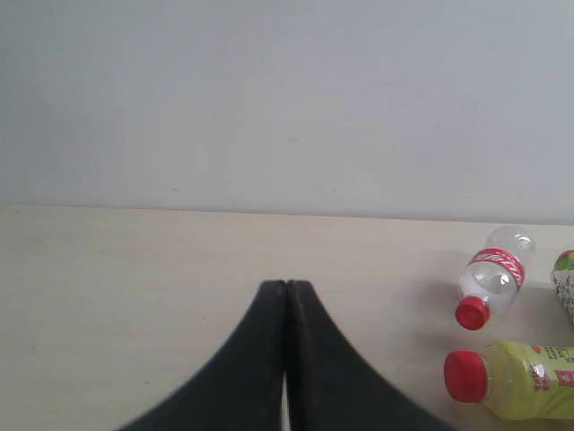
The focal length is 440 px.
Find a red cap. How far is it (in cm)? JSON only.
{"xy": [465, 370], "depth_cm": 37.2}
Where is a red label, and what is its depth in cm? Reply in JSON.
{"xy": [499, 256], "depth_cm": 52.6}
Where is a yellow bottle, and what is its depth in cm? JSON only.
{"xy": [521, 381], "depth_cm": 35.2}
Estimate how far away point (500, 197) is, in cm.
78.7
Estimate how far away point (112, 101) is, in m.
0.612
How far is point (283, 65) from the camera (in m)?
0.626
